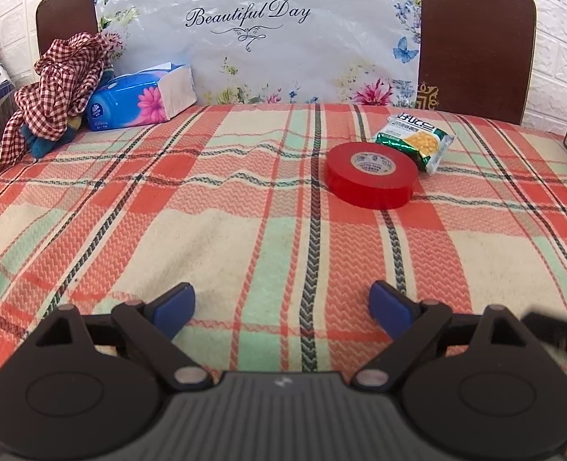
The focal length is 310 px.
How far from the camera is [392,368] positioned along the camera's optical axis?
0.209ft

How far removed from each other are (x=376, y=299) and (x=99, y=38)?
0.40 m

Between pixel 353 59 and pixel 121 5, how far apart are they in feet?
1.17

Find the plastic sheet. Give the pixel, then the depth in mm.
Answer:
(260, 35), 353 mm

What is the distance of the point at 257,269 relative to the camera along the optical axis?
0.17 metres

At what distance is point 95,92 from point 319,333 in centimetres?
40.7

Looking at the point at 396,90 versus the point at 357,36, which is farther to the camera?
the point at 396,90

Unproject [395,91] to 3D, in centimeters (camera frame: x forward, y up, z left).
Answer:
(38.7, 19.7, -16.2)

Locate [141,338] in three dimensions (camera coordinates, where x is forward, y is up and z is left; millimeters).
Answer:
(73, -30, 38)

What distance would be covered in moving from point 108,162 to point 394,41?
38.8 centimetres

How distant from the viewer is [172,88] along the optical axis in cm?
34.7

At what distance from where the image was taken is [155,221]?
20.0 centimetres

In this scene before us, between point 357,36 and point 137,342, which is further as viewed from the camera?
point 357,36

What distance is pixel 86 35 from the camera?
0.27 m

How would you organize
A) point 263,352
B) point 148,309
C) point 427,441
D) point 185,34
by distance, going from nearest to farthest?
point 427,441 → point 148,309 → point 263,352 → point 185,34

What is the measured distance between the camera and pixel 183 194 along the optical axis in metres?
0.22

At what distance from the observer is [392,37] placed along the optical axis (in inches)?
13.32

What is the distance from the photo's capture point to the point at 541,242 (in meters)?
0.18
